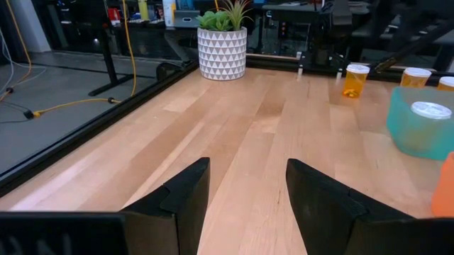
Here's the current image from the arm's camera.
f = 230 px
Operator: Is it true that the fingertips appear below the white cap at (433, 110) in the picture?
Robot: yes
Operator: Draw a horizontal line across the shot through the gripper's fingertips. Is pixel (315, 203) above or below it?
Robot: below
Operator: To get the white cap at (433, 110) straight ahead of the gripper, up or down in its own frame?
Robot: down
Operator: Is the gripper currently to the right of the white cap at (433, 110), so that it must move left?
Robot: no
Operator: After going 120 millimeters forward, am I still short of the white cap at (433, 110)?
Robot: yes
